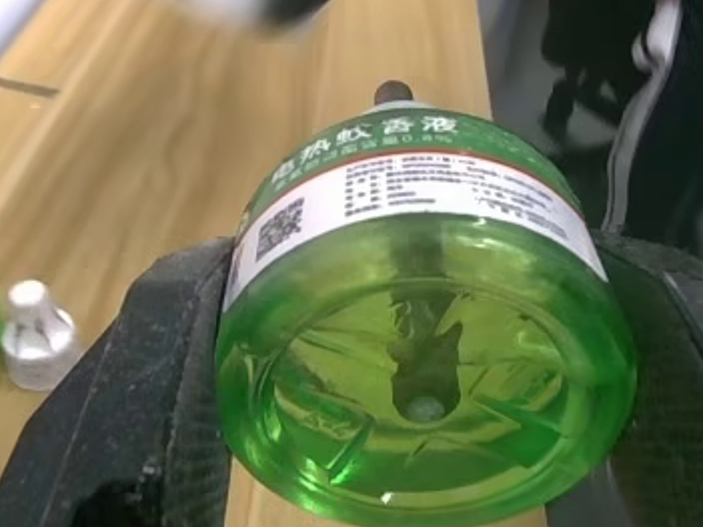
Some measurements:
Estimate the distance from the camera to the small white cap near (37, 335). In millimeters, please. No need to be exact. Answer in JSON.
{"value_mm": 286}
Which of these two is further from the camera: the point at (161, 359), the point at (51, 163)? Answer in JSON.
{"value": "point at (51, 163)"}
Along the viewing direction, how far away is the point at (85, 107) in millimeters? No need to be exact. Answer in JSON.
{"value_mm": 420}
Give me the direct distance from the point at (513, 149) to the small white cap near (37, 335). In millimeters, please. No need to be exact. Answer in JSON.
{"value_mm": 242}
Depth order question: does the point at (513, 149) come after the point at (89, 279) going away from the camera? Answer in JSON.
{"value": false}
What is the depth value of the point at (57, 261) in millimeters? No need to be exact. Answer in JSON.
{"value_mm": 340}
